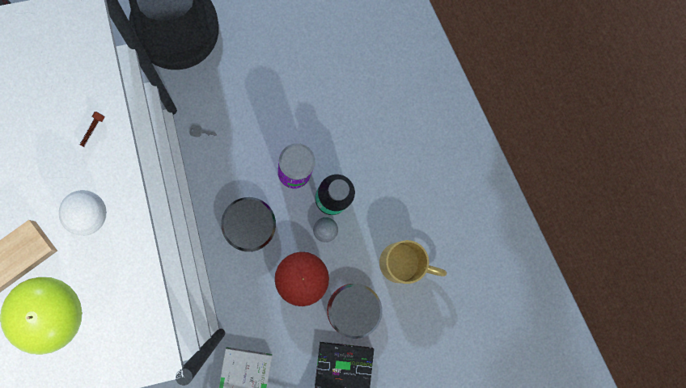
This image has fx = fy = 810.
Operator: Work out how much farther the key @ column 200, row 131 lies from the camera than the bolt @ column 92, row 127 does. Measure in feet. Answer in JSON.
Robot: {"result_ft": 1.9}
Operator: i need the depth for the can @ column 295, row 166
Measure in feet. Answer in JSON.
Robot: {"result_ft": 3.9}
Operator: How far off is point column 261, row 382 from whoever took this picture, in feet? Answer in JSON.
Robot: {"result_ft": 4.1}
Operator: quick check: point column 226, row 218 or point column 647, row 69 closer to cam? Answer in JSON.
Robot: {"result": "point column 226, row 218"}
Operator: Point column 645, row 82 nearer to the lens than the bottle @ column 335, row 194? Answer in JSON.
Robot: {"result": false}
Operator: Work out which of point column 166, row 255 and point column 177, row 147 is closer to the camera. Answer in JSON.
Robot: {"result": "point column 166, row 255"}
